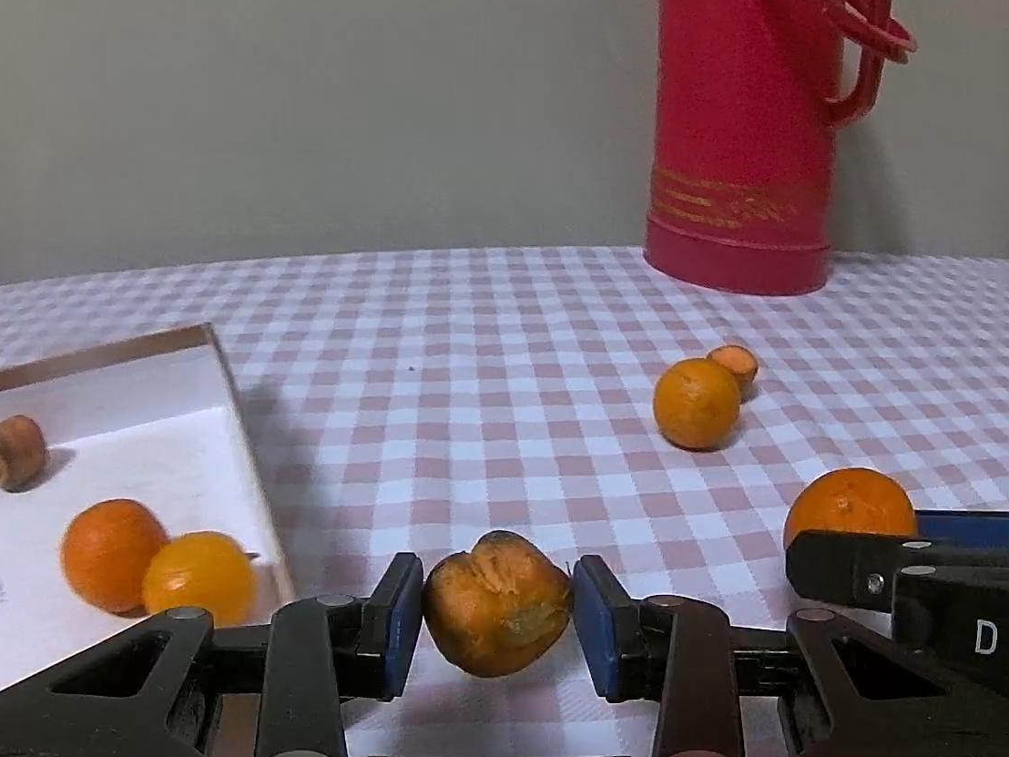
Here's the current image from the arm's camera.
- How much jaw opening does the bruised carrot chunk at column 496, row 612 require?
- 3.0 cm
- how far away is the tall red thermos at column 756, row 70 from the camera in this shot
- 39.6 cm
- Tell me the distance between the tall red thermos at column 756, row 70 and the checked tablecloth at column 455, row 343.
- 27.5 cm
